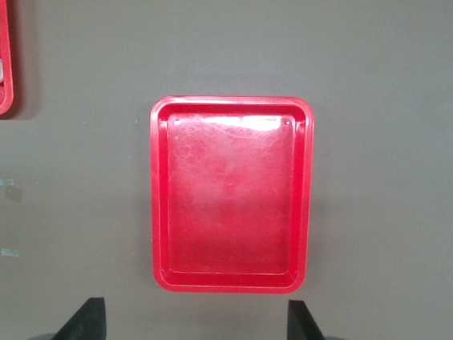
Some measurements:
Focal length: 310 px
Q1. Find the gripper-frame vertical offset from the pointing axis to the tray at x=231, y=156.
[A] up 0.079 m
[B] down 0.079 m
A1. A

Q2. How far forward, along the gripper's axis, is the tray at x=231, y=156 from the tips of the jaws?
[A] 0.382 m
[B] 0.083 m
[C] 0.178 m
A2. A

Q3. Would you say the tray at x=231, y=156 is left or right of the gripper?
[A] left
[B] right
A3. B

